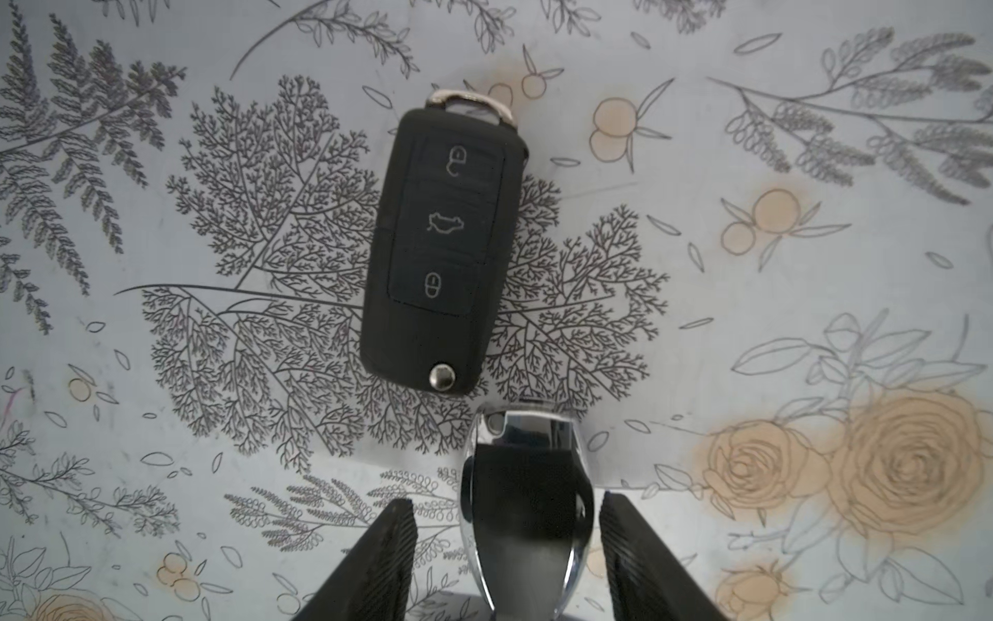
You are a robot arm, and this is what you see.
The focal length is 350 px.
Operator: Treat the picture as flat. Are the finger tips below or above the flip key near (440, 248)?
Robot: below
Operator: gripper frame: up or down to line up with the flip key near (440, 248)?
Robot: up
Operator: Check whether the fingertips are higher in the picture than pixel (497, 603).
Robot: yes
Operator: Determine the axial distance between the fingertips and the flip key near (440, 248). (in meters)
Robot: 0.017 m
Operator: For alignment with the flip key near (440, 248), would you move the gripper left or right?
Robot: left
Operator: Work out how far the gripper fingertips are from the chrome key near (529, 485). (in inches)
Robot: 0.7 in
